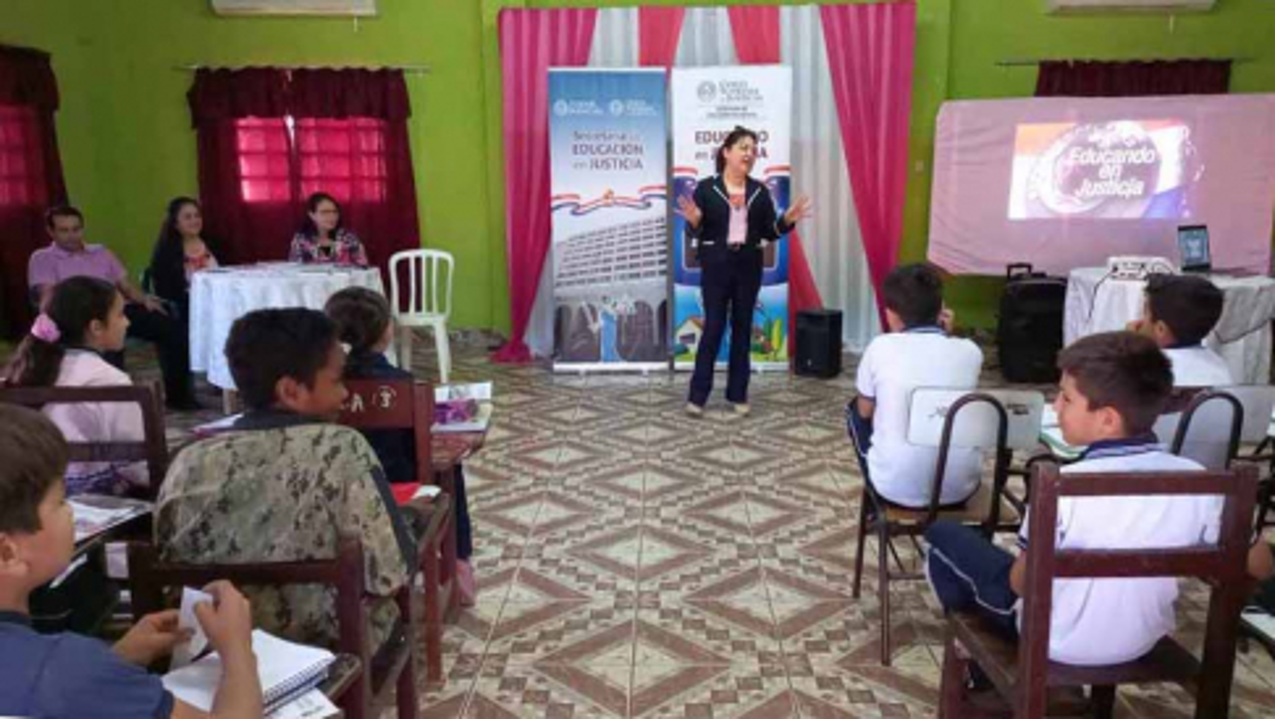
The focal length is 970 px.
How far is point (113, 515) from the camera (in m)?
1.92
